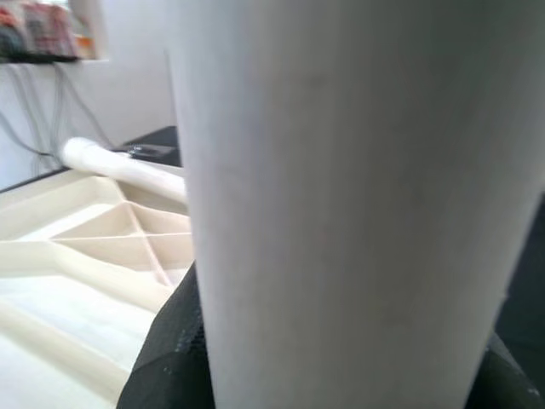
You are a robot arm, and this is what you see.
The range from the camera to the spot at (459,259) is 1.9 in.
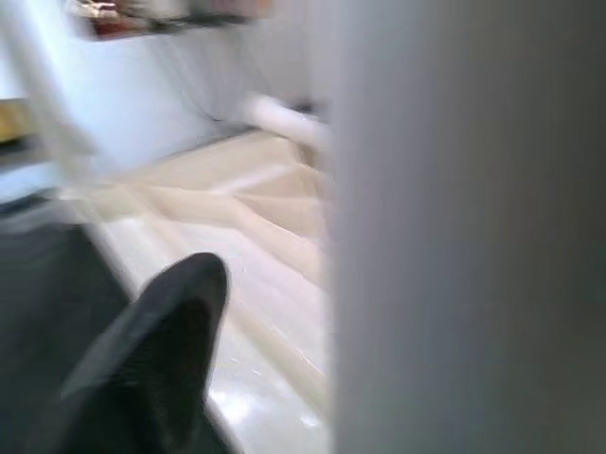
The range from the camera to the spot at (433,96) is 3.1 in.
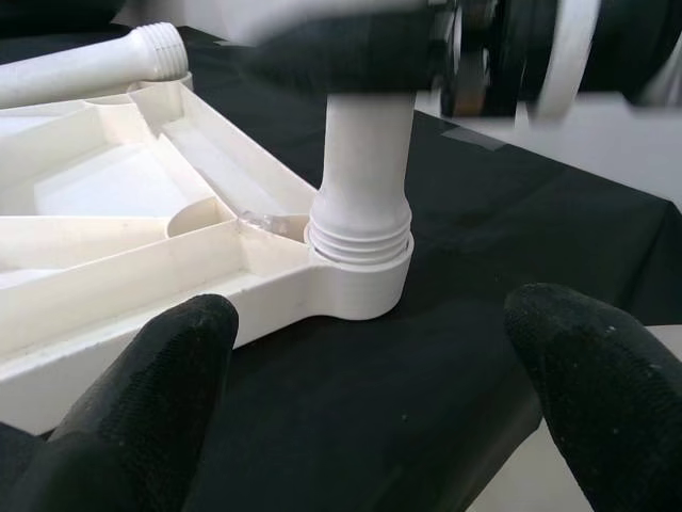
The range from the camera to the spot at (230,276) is 8.9 in.
